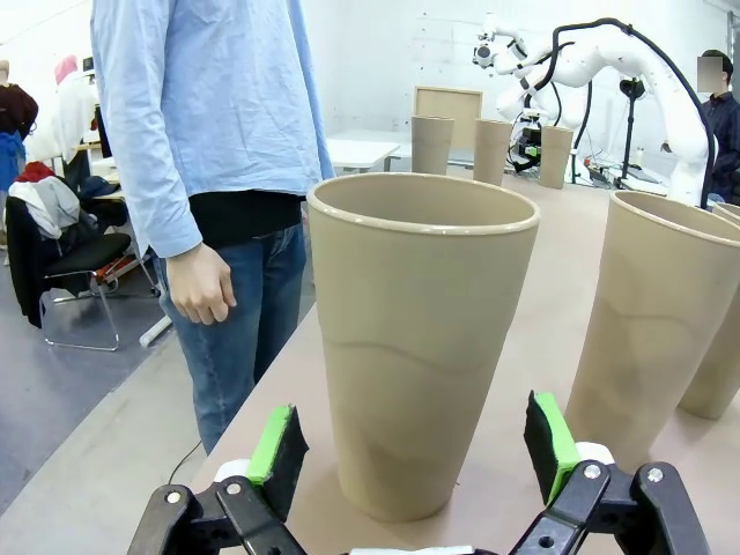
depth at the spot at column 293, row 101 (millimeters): 609
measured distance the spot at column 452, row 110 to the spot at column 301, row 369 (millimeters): 2308
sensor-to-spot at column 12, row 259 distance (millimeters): 1475
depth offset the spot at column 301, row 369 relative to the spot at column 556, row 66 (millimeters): -726
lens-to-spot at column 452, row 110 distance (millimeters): 2277
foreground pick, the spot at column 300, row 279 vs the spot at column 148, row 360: spot at column 300, row 279
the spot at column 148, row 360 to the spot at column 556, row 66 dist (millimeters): 1950
